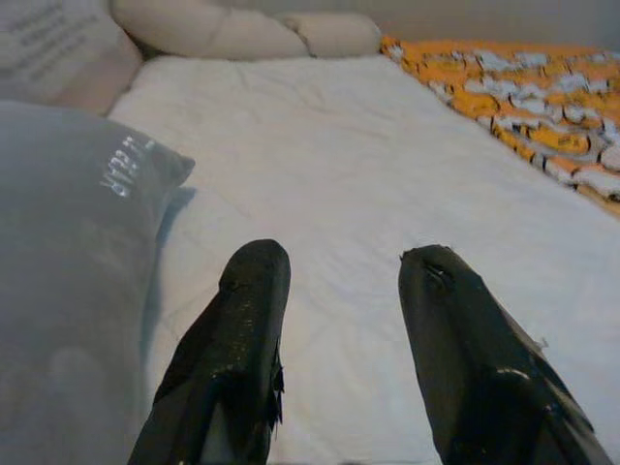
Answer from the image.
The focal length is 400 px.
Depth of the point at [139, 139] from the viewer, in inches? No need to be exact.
Roughly 16 inches from the viewpoint.

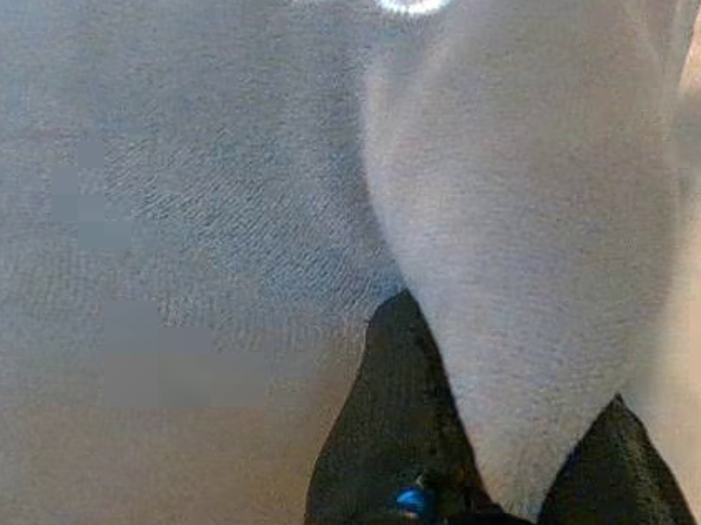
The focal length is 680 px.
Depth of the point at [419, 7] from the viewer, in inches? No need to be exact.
Roughly 4 inches from the viewpoint.

